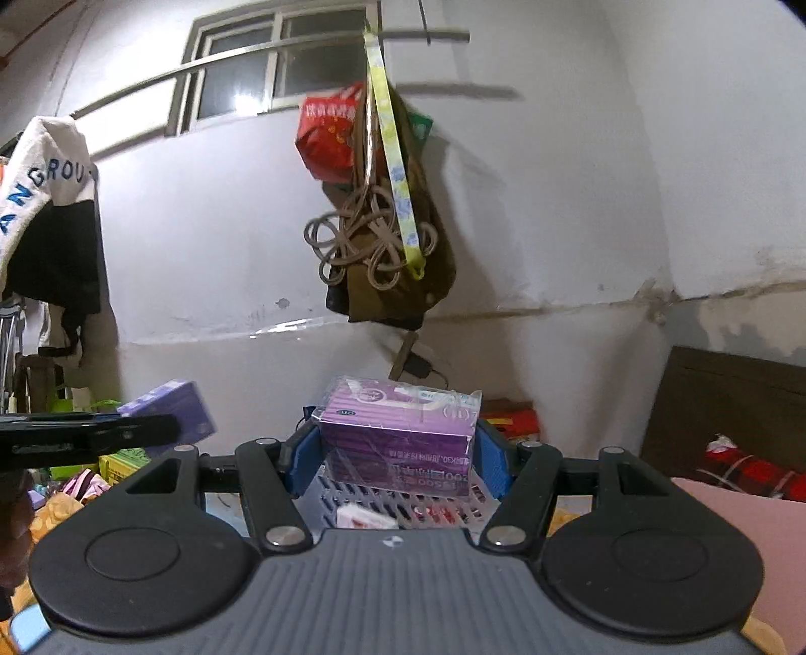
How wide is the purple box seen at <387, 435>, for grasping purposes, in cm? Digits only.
5.3

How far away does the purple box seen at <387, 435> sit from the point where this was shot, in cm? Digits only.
12.6

